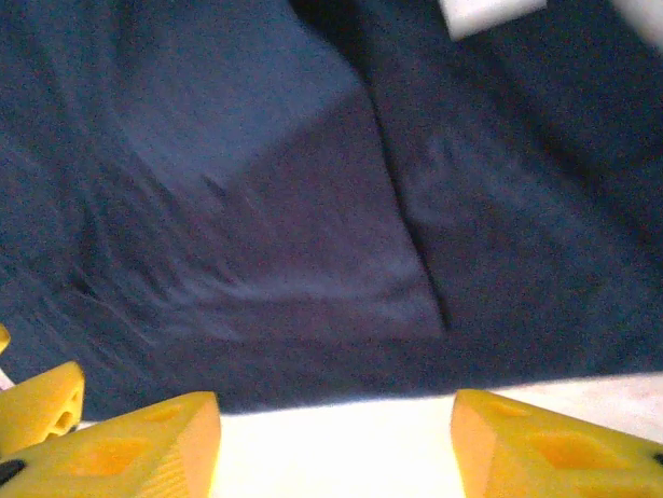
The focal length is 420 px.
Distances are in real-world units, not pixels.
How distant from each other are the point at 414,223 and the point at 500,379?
74mm

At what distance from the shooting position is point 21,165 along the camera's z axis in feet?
0.881

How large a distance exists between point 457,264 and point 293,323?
96 millimetres

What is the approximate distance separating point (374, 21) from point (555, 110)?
6.1 cm

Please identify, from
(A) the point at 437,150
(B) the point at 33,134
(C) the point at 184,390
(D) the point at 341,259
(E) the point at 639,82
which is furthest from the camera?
(C) the point at 184,390

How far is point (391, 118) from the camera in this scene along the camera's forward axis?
5.65 inches

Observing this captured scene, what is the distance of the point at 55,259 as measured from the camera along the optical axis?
303 millimetres

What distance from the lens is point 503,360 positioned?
0.166 metres

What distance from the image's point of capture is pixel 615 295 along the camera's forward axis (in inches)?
5.31

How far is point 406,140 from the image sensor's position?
0.145 m

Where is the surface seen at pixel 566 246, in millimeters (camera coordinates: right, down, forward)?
(75, -1, 135)

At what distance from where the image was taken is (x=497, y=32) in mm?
119

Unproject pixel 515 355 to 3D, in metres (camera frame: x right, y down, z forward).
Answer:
(0.071, 0.041, 0.162)

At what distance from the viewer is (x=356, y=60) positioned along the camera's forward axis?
14.0cm

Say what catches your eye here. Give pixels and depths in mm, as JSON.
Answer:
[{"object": "cloth hem", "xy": [343, 371], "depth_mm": 215}]

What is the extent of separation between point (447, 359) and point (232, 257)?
0.116 m

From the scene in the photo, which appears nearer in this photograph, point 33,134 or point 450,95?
point 450,95

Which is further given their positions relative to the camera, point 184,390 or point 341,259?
point 184,390
